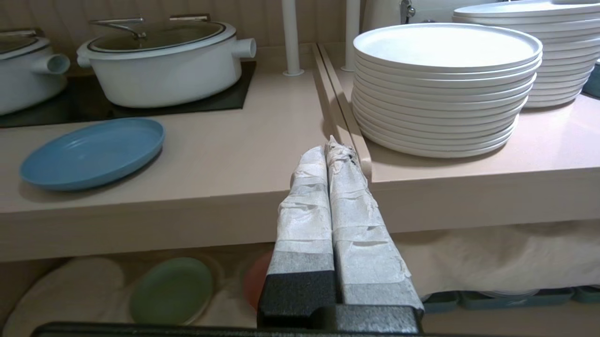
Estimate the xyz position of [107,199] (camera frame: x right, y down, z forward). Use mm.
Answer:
(-243, 37, 375)

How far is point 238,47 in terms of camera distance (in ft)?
2.120

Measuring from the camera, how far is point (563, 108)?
0.482m

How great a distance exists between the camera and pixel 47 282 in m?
0.781

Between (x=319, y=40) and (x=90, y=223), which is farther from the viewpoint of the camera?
(x=319, y=40)

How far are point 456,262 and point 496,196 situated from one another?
0.287 metres

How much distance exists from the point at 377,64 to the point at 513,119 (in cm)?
18.4

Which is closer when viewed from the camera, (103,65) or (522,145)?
(522,145)

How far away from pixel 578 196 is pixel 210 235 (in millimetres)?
483

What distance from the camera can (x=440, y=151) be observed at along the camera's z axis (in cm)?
38.1

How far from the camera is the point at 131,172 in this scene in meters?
0.417

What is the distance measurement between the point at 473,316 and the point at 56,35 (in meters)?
1.380

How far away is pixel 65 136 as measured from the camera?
1.597 ft

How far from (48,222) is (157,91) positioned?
311 mm

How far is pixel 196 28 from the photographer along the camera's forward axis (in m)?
0.725

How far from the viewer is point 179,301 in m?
0.720

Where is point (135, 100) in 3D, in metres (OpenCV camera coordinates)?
(-0.339, -0.141, 0.612)

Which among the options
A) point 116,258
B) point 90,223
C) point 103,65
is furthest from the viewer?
point 116,258

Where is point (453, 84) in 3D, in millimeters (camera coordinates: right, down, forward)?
(167, -94, 332)

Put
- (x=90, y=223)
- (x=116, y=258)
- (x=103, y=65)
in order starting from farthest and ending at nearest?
(x=116, y=258) → (x=103, y=65) → (x=90, y=223)

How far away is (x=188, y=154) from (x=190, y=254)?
0.458 meters

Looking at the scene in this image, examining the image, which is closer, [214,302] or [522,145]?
[522,145]

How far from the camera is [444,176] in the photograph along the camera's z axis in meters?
0.364
